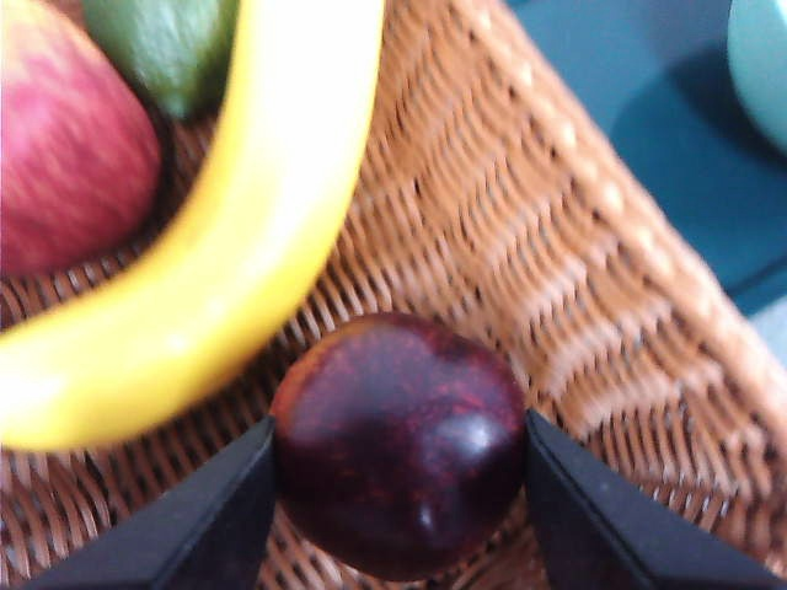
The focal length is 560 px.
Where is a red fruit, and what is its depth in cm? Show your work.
Location: (68, 137)
Opposite edges: (80, 27), (80, 261)
Span in the image = 261 - 27 = 234 px
Actual span ≈ 6.0 cm
Distance from the camera = focal length · actual span / span in the image = 560 · 6.0 / 234 = 14.4 cm
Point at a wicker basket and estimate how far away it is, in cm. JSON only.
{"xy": [590, 309], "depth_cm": 15.0}
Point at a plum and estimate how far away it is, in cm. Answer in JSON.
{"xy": [400, 444], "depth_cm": 10.1}
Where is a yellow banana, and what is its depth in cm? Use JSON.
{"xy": [247, 246], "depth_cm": 14.2}
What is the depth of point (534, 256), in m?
0.161
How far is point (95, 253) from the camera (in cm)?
15.6
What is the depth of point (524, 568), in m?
0.153
